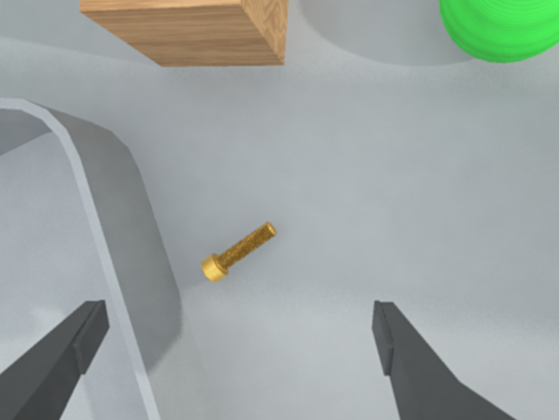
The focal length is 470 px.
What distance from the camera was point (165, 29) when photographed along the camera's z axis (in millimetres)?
144

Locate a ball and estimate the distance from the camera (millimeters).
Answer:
(513, 7), 119 millimeters

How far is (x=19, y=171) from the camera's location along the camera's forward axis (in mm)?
194

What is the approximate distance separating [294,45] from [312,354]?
110 millimetres

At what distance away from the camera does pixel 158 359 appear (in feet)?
0.491

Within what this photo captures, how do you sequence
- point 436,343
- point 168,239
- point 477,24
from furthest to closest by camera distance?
point 168,239, point 436,343, point 477,24

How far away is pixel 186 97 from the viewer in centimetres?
18.0

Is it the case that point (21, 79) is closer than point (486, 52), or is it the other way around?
point (486, 52)

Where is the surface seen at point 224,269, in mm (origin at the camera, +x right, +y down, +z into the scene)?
(-19, 21, 168)

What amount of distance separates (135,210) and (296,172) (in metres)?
0.059

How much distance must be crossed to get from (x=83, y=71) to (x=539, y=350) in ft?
0.638

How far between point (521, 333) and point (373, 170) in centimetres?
6.9

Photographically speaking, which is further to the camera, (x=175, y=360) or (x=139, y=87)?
(x=139, y=87)

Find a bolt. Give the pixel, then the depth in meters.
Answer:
[236, 252], 0.166 meters

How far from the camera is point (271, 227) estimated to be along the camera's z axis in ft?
0.537

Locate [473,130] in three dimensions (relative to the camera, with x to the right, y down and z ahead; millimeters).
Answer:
(64, -26, 154)

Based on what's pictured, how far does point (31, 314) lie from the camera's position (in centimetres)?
19.0

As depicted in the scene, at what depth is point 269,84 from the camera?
17.2cm

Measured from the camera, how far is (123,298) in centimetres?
14.4

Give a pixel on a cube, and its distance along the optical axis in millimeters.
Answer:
[193, 11], 130 millimeters
